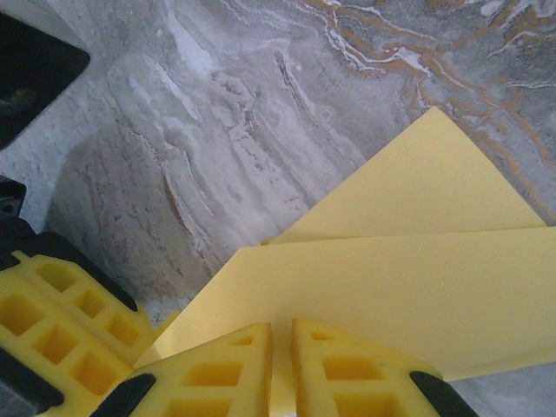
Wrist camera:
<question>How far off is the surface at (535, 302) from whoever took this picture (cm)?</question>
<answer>8.3 cm</answer>
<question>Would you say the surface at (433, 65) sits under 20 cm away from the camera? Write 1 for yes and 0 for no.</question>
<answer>1</answer>
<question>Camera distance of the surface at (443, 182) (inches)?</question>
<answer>3.6 in</answer>
